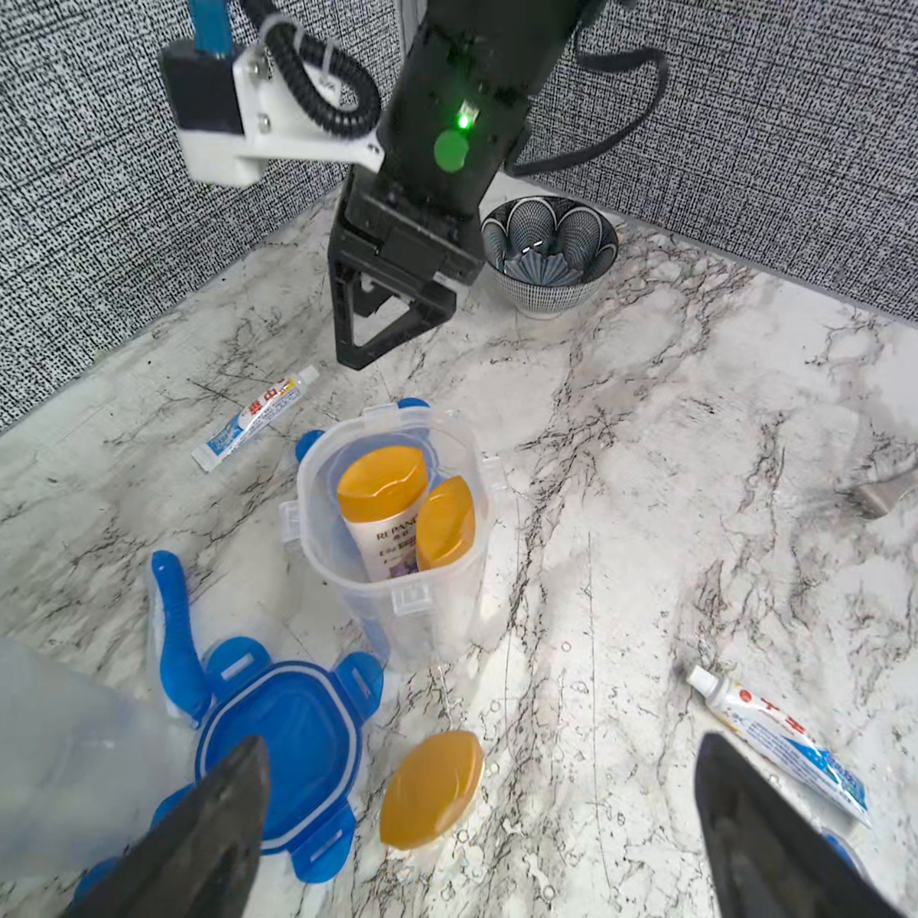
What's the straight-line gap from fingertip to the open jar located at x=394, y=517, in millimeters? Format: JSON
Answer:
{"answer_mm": 141}
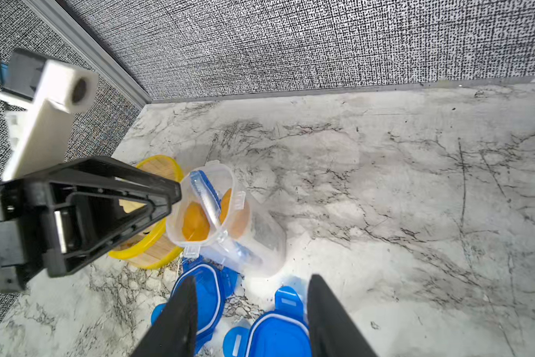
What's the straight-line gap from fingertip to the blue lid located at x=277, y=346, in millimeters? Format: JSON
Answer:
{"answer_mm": 242}
